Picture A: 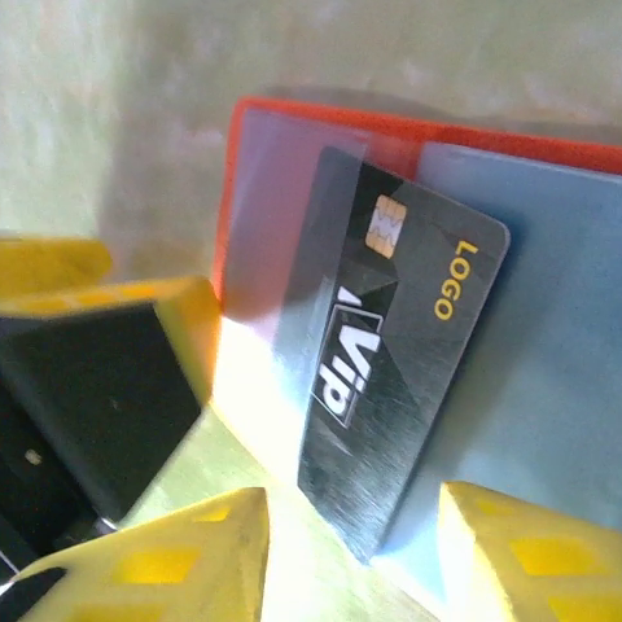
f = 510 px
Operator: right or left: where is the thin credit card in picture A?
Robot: right
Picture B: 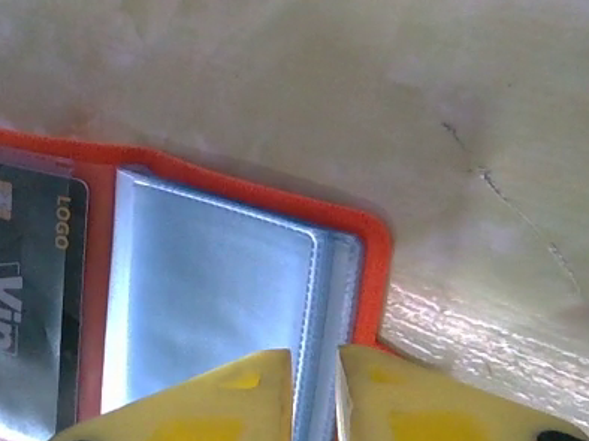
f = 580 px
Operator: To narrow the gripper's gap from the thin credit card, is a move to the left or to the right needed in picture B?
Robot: left
